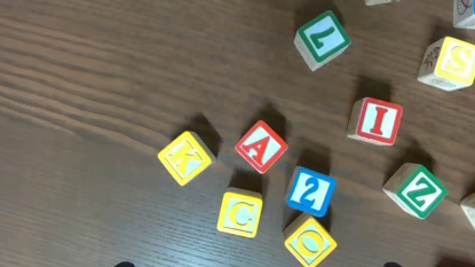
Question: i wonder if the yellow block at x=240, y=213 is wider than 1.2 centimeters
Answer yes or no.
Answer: yes

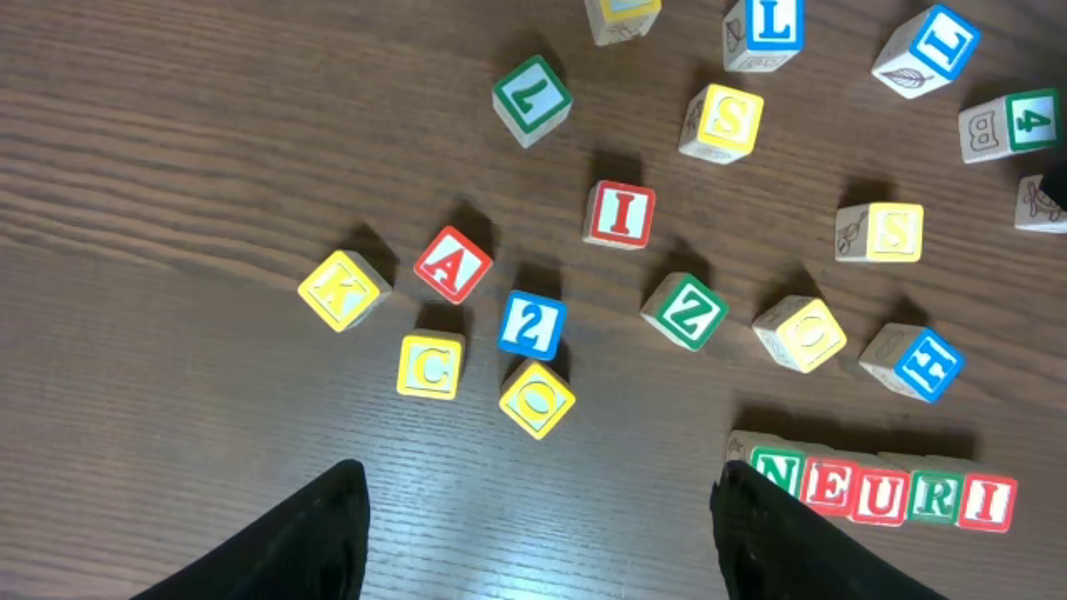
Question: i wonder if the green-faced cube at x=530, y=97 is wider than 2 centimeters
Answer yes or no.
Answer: yes

